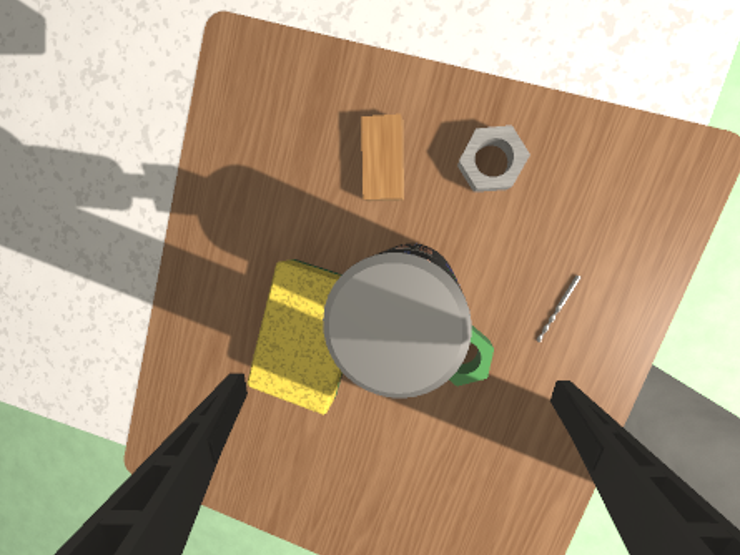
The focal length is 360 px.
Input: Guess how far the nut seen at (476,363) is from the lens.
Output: About 26.1 cm.
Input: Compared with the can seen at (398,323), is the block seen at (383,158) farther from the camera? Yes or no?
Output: Yes.
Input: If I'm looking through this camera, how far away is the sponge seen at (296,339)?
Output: About 26.4 cm.
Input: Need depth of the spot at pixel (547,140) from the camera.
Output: About 24.4 cm.
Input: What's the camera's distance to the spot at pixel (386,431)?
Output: About 29.2 cm.
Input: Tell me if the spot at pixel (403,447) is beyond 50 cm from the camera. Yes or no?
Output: No.
